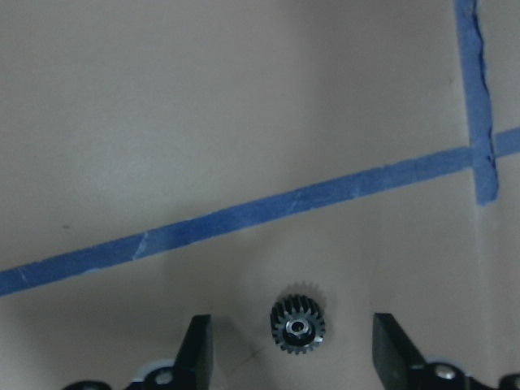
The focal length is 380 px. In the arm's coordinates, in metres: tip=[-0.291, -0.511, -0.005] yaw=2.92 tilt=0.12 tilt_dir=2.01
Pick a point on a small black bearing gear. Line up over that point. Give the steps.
Small black bearing gear: at (296, 320)
Spot straight below the gripper: (291, 331)
Gap right in the image ≈ 0.001 m
Gap up in the image ≈ 0.007 m
Image right, in the arm's axes = (cos(yaw), sin(yaw)) = (cos(2.92), sin(2.92)) = (-0.976, 0.220)
Image up, in the arm's axes = (-sin(yaw), cos(yaw)) = (-0.220, -0.976)
Move = gap right × image right + gap up × image up = 0.001 × (-0.976, 0.220) + 0.007 × (-0.220, -0.976) = (-0.003, -0.007) m
Target = tip + move = (-0.291, -0.511) + (-0.003, -0.007) = (-0.294, -0.518) m
Distance to move = √((-0.003)² + (-0.007)²) = 0.008 m
Lined up before moving (within 0.02 m)? 0.008 < 0.02, so yes
